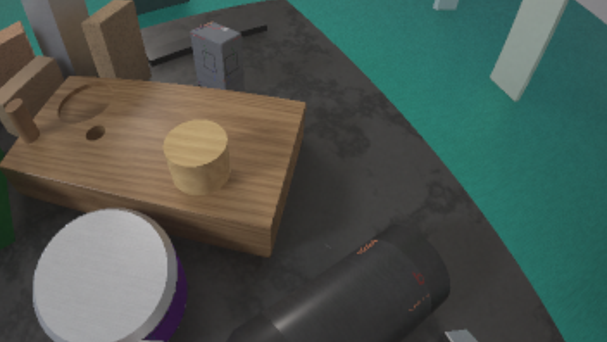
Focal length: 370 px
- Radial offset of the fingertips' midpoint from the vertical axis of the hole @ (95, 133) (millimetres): 199
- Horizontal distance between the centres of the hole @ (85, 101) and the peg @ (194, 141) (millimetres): 122
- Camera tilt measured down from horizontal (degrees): 50
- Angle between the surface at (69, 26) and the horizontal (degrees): 90
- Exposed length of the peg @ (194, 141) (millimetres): 25
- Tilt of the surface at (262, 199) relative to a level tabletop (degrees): 0
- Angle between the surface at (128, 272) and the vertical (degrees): 90
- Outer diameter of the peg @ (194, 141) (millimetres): 34
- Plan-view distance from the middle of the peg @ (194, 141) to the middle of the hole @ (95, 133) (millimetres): 87
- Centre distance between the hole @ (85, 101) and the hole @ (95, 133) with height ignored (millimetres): 41
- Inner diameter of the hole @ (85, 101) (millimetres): 47
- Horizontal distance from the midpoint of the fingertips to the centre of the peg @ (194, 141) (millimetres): 125
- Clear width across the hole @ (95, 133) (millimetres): 15
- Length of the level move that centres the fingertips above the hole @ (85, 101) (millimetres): 239
